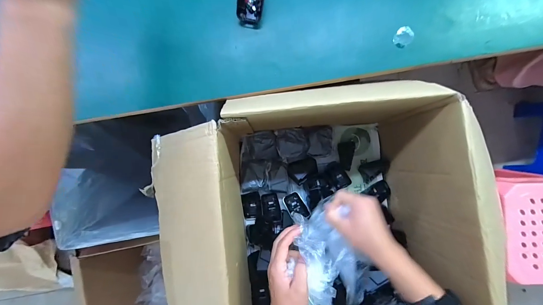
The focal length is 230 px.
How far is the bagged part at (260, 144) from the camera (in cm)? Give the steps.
Edge pixels: (240, 154), (279, 154)
True size ≈ 8.8 cm
Size in the image = 279 - 240 = 39 px
Distance = focal length · true size / size in the image = 230 · 8.8 / 39 = 51.9 cm
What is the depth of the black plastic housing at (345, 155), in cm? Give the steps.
Edge pixels: (347, 140), (347, 170)
True size ≈ 7.4 cm
Size in the image = 170 - 140 = 30 px
Distance = focal length · true size / size in the image = 230 · 7.4 / 30 = 56.7 cm
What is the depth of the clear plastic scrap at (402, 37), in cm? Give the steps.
Edge pixels: (395, 45), (411, 29)
True size ≈ 4.1 cm
Size in the image = √((411 - 395)² + (45 - 29)²) = 23 px
Distance = focal length · true size / size in the image = 230 · 4.1 / 23 = 41.0 cm
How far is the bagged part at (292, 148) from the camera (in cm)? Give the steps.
Edge pixels: (291, 128), (290, 162)
True size ≈ 8.1 cm
Size in the image = √((291 - 290)² + (162 - 128)²) = 34 px
Distance = focal length · true size / size in the image = 230 · 8.1 / 34 = 54.8 cm
